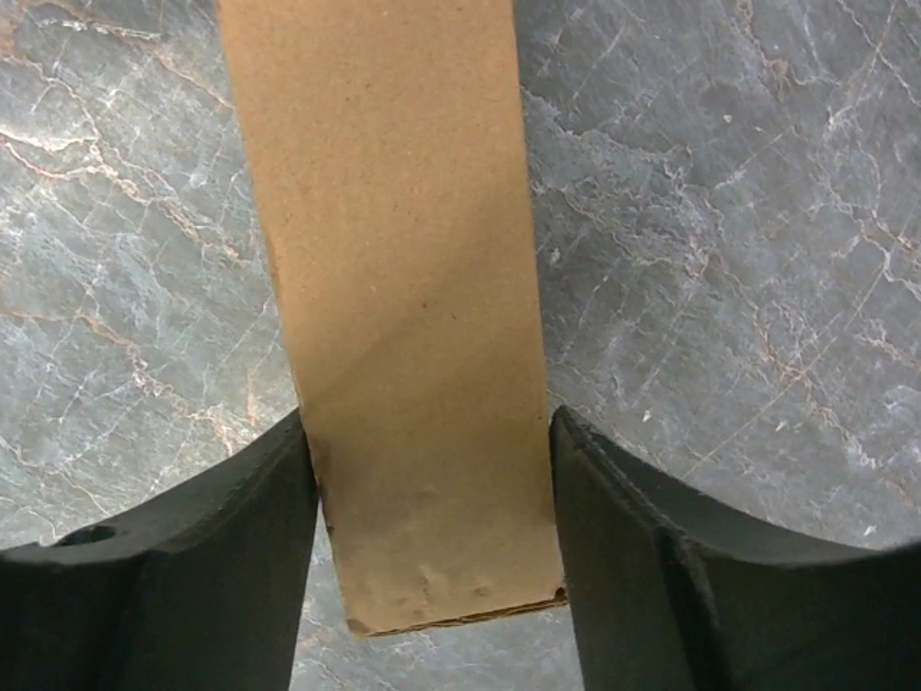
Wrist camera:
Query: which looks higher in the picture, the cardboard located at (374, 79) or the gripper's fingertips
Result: The cardboard located at (374, 79).
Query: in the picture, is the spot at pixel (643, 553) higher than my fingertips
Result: No.
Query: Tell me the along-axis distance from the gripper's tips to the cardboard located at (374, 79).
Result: 0.023 m.
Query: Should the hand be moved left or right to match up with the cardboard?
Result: Left.
